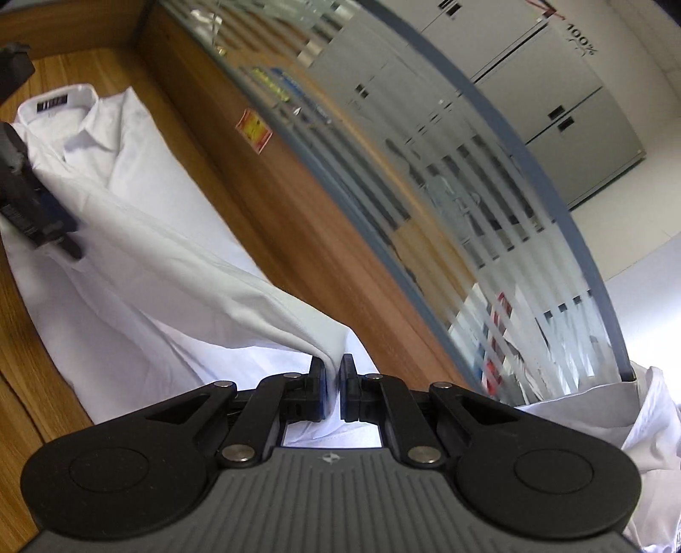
> Which has more distance from the camera: the white dress shirt at <141, 179> or the wooden partition at <255, 191>?
the wooden partition
> Which has more distance from the camera: point <209, 126> or point <113, 449>?
point <209, 126>
> Which has more distance from the camera: point <435, 338> or point <84, 361>?
point <435, 338>
> Which has more distance from the camera: point <390, 40> or point <445, 534>?
point <390, 40>
